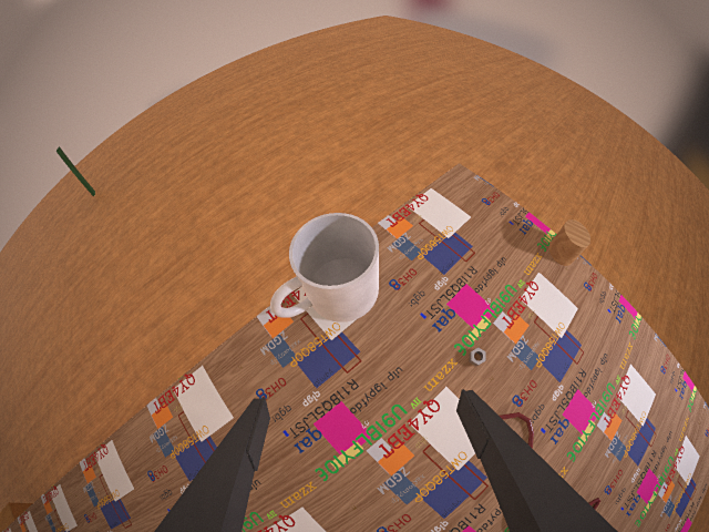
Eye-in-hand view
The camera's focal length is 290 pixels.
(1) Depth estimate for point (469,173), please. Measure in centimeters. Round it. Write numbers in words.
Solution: Forty centimetres
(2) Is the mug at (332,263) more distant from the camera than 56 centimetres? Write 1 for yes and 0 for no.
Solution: 0
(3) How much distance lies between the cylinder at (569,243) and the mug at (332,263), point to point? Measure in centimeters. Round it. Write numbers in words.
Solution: Twenty-nine centimetres
